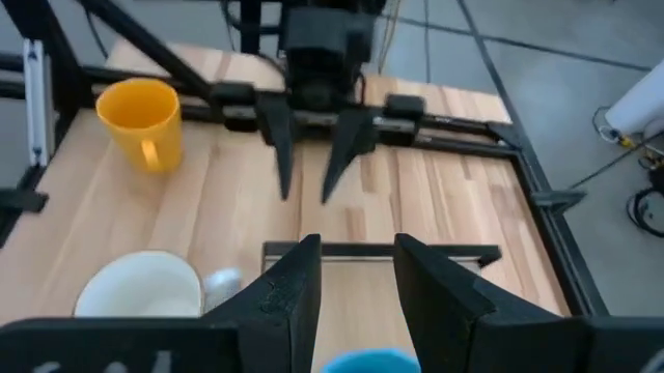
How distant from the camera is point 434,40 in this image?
8.210ft

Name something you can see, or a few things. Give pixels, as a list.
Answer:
- blue mug (363, 363)

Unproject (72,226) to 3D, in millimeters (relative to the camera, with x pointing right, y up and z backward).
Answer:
(-307, -44, -398)

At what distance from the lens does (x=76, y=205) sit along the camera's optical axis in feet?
1.353

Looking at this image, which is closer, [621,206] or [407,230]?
[407,230]

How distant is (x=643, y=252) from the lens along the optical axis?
68.57 inches

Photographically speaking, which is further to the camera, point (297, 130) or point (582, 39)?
point (582, 39)

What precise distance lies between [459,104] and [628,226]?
1822mm

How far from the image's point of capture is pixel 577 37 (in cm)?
301.5

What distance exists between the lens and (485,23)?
9.243 feet

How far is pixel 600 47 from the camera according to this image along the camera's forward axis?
300.1 centimetres

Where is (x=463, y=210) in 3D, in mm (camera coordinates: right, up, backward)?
(210, -34, -534)

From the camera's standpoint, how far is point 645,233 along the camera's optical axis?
182.2cm

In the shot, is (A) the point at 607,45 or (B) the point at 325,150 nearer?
(B) the point at 325,150

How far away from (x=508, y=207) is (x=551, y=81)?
8.316 feet

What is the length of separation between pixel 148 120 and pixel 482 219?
1.659ft

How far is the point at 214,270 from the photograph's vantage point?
0.404 meters

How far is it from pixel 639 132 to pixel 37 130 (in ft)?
10.309
